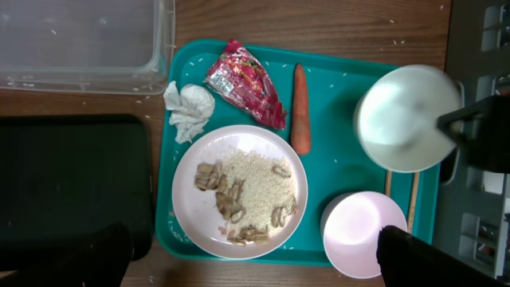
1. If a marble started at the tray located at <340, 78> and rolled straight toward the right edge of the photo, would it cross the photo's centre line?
no
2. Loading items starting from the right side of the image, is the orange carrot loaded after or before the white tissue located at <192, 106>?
before
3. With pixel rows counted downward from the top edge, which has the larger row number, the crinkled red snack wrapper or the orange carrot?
the orange carrot
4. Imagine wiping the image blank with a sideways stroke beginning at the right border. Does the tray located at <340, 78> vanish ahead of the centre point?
yes
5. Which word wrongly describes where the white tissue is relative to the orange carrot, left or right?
right
